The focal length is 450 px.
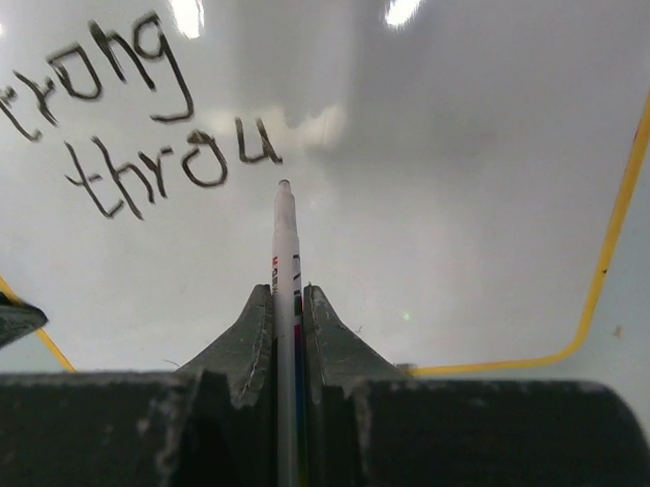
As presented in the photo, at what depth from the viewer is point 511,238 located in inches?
9.22

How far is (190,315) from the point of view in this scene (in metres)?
0.274

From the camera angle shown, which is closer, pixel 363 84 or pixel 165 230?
pixel 363 84

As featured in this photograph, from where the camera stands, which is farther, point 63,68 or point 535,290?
point 535,290

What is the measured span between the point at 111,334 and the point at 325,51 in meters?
0.222

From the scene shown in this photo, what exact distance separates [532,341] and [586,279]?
5.4cm

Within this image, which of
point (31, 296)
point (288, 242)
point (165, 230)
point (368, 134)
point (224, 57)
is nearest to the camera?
point (288, 242)

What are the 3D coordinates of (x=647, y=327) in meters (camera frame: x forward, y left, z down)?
(0.316, -0.219, 0.057)

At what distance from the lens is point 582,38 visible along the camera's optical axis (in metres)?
0.179

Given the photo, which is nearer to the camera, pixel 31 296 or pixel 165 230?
pixel 165 230

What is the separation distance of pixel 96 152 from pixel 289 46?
4.19 inches

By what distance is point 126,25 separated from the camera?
0.174m

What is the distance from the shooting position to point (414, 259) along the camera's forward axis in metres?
0.244

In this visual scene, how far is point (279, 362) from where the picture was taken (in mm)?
108

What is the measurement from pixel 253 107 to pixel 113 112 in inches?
2.54

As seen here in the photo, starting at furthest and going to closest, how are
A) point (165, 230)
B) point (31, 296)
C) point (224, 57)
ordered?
1. point (31, 296)
2. point (165, 230)
3. point (224, 57)

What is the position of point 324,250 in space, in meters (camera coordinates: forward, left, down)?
(0.242, 0.001, 0.004)

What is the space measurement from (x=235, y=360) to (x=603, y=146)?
0.642 feet

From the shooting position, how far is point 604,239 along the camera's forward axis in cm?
23.2

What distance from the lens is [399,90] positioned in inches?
7.51

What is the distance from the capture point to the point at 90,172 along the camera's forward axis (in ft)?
0.702

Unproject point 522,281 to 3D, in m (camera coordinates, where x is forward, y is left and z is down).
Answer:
(0.251, -0.107, 0.021)
